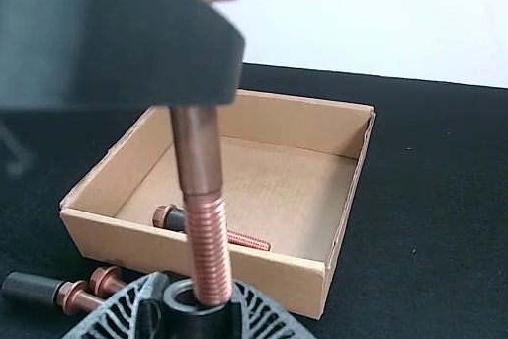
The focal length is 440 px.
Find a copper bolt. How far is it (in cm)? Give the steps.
Pixel: (105, 281)
Endpoints: (90, 288), (120, 273)
Size in pixels = √((120 - 90)² + (288 - 273)²) = 34 px
Real size ≈ 1.9 cm
Distance = focal length × real size / size in pixels = 440 × 1.9 / 34 = 24.6 cm
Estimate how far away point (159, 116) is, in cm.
34.1
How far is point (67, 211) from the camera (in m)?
0.26
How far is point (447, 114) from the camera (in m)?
0.37
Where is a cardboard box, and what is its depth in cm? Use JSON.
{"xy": [294, 150], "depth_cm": 35.0}
